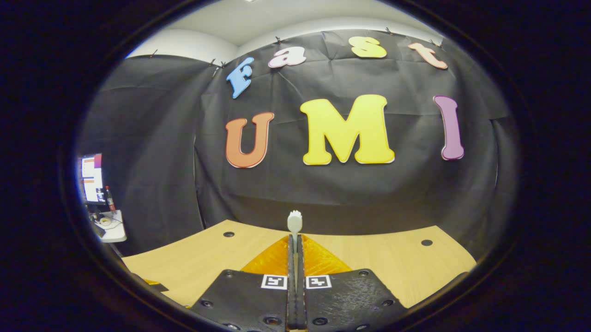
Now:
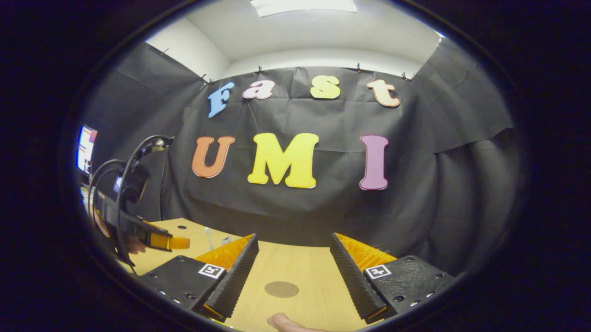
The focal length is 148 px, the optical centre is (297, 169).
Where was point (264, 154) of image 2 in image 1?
[319, 125]
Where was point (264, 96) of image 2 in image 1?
[297, 61]
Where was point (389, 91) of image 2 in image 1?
[432, 54]
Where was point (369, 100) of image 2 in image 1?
[419, 60]
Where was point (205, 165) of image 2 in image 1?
[243, 153]
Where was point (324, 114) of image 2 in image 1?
[380, 73]
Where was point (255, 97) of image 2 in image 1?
[285, 64]
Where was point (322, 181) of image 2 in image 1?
[401, 153]
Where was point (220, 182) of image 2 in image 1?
[267, 170]
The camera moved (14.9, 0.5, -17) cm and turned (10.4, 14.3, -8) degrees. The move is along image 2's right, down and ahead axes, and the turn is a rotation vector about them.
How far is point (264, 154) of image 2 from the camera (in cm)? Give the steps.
In image 1: (319, 125)
Lens distortion: too large to triangulate
Depth by eye ≈ 79.0 cm
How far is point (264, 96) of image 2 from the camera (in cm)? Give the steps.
In image 1: (297, 61)
Lens distortion: too large to triangulate
Depth by eye ≈ 90.4 cm
